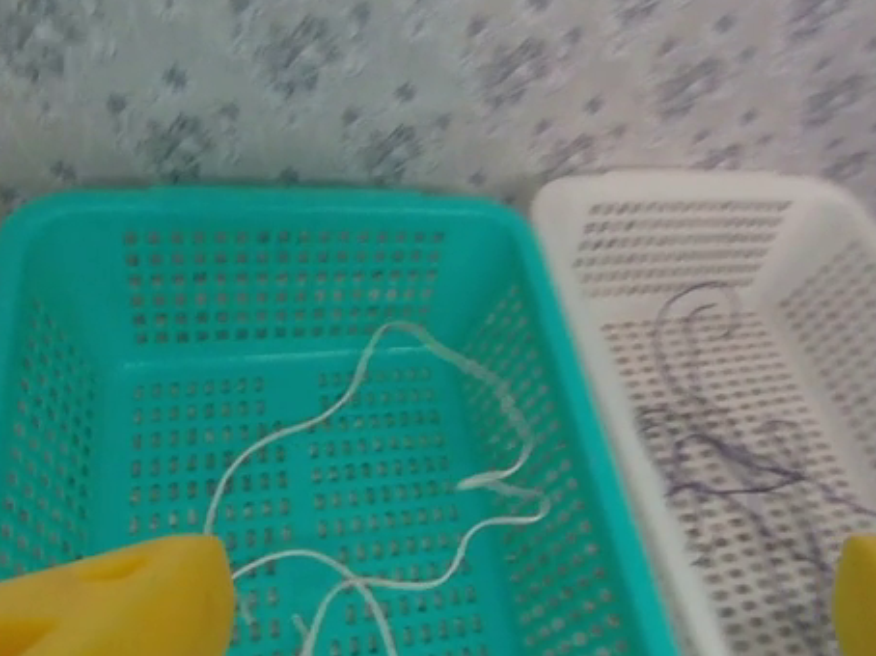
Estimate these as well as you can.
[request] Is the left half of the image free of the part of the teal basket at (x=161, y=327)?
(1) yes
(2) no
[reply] (2) no
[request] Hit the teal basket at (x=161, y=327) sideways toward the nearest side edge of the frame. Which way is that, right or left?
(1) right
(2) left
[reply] (2) left
